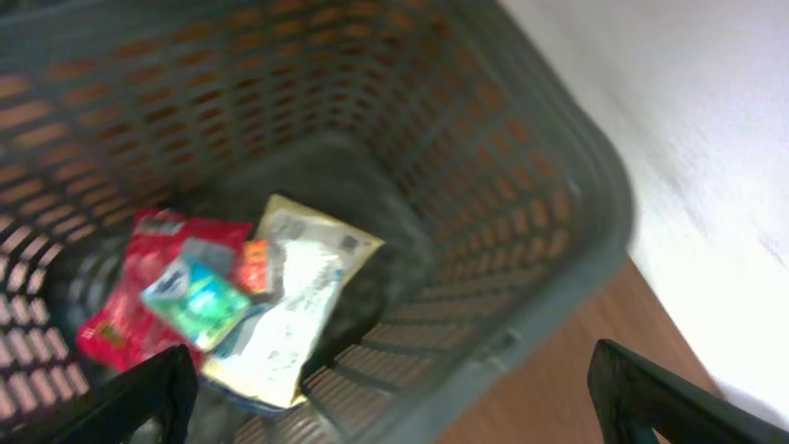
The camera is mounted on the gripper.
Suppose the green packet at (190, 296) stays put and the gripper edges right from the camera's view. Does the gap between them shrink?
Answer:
no
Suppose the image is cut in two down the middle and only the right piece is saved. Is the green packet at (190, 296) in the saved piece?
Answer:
no
